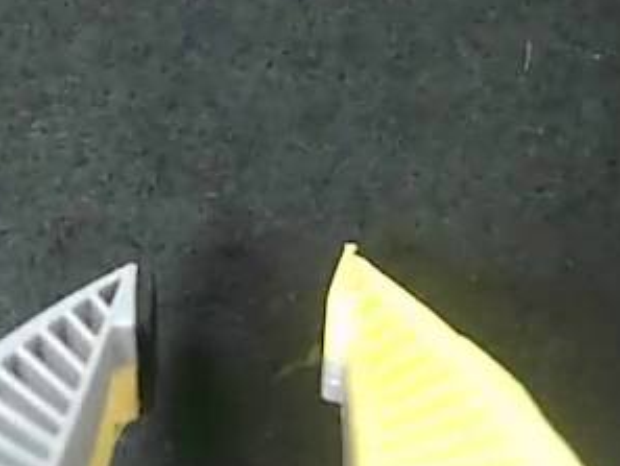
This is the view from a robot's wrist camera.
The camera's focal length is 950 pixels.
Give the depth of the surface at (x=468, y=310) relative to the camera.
~5.5 in
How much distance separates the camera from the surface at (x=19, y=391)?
~3.8 in
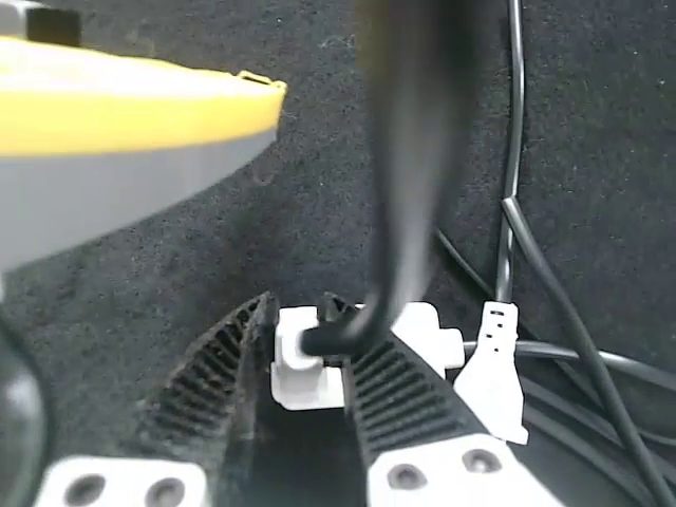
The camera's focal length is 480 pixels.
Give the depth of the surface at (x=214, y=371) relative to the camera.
~4.0 in
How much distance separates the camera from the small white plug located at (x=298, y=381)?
~4.8 in
